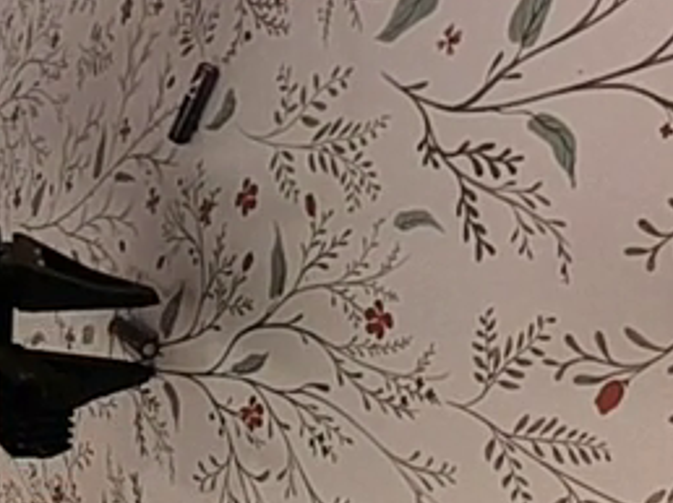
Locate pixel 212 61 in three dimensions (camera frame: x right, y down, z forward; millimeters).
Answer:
(-61, -94, 431)

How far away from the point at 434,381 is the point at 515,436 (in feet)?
0.129

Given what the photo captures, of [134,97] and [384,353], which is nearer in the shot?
[384,353]

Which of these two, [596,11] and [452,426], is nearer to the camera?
[596,11]

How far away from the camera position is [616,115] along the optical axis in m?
0.246

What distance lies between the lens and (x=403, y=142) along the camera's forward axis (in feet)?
1.044

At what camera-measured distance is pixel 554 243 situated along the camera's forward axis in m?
0.263

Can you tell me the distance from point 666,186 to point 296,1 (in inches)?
7.99

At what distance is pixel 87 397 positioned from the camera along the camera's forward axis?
426mm

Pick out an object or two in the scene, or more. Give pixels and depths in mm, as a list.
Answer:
- remote control [194,105]: 432 mm

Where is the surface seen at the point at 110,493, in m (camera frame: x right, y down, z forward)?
(-0.125, 0.140, 0.483)

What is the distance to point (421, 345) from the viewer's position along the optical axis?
303 millimetres

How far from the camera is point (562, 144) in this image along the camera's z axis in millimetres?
262

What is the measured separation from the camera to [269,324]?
374 millimetres

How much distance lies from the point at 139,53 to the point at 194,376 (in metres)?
0.199

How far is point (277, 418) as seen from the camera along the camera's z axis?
36.5 centimetres

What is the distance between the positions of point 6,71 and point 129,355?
1.176 ft

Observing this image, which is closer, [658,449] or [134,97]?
[658,449]
